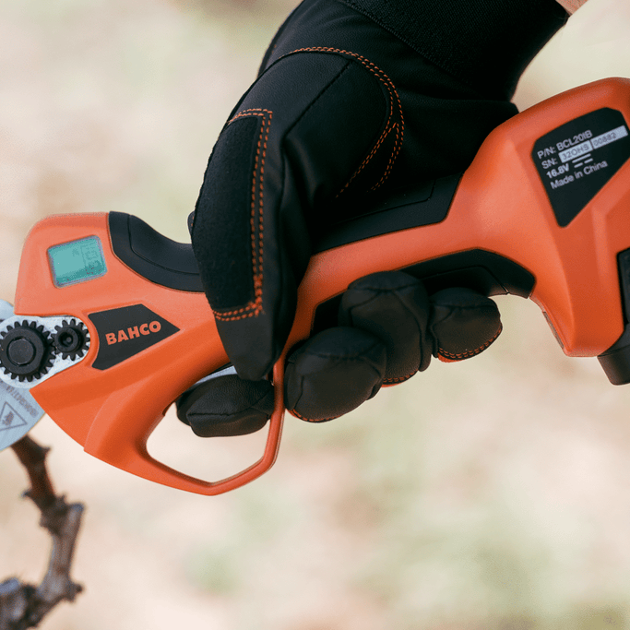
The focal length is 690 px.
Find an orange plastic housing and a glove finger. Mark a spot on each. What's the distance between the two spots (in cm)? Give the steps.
Orange plastic housing: pixel (468, 226), depth ~ 21.8 cm
Glove finger: pixel (283, 192), depth ~ 21.2 cm
Gap across the image ~ 5.9 cm
Depth gap = 21.8 - 21.2 = 0.6 cm
Straight-line distance = sqrt(gap across the image**2 + depth gap**2) = sqrt(5.9**2 + 0.6**2) = 5.9 cm
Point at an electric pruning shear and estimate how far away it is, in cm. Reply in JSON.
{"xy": [473, 231], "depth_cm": 21.8}
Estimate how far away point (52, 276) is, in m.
0.23
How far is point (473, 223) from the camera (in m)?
0.22
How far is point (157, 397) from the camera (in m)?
0.23
